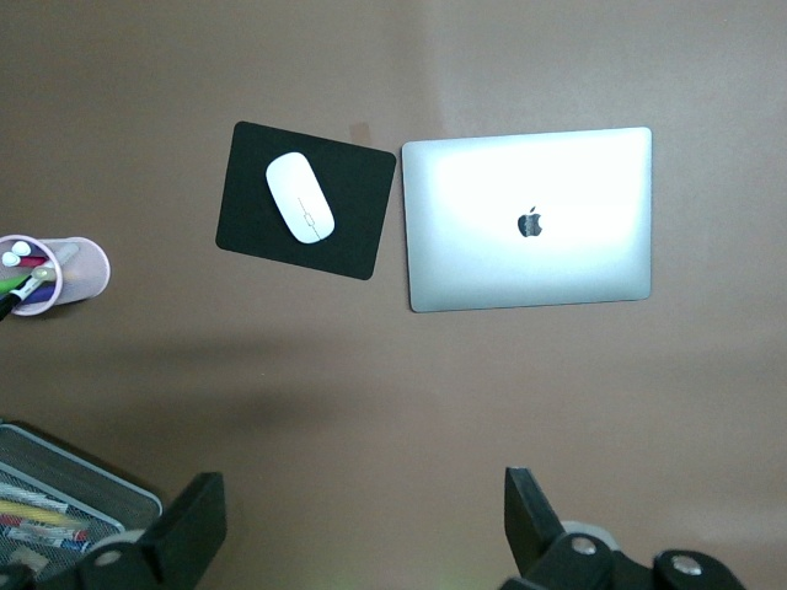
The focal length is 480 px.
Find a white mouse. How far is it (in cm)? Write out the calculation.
Position in the image: (296, 191)
Endpoints: (279, 156), (319, 239)
Size in the image = √((319 − 279)² + (239 − 156)²) = 92 px
Physical size ≈ 11.1 cm
Depth = focal length × physical size / size in the image = 480 × 11.1 / 92 = 57.9 cm
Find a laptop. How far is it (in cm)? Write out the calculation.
Position in the image: (520, 220)
Endpoints: (405, 227), (651, 213)
Size in the image = √((651 − 405)² + (227 − 213)²) = 246 px
Physical size ≈ 30.3 cm
Depth = focal length × physical size / size in the image = 480 × 30.3 / 246 = 59.1 cm
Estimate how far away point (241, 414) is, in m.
0.638
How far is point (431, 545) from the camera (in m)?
0.656
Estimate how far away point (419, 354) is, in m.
0.620
